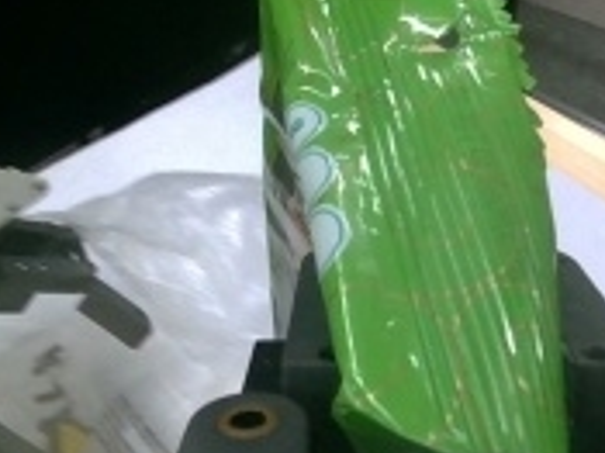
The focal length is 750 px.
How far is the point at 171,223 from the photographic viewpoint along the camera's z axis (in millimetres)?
564

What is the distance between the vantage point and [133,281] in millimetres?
538

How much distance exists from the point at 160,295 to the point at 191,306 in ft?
0.08

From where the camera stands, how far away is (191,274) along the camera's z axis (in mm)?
537

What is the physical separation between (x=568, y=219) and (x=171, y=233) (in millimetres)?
286

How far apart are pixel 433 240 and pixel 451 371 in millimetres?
14

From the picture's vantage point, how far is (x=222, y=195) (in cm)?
56.6

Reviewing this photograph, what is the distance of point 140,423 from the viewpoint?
1.522 ft

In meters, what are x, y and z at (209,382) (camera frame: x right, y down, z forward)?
(-0.057, 0.098, 0.474)

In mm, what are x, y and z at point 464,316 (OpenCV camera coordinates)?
(17, 9, 76)

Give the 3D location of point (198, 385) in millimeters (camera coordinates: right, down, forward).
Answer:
(-64, 100, 475)

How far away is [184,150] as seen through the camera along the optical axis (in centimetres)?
63.8

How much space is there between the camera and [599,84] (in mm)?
1748

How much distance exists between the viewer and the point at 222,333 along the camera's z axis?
0.50 m

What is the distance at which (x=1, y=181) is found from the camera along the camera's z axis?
0.35m

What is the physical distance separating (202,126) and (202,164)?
0.05 metres

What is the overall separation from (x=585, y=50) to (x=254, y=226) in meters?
1.56

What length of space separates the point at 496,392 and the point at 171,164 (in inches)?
22.60
